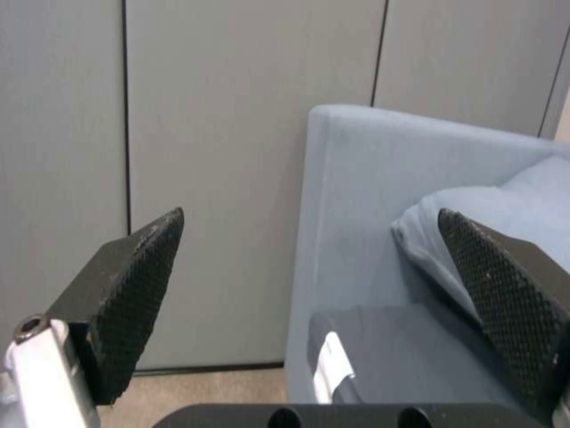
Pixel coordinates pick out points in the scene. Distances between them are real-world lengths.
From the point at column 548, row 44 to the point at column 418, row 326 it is 71.3cm.
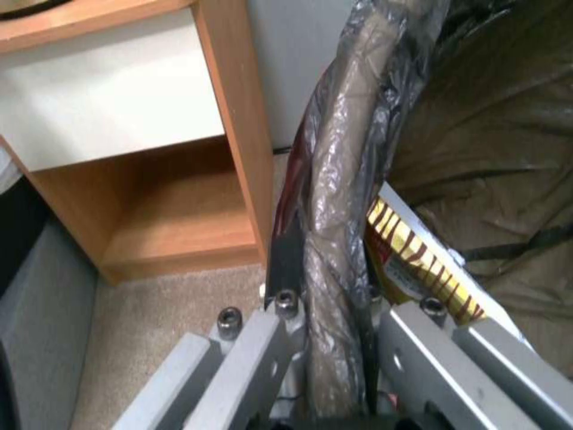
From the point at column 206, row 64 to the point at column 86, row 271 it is 51.3cm.
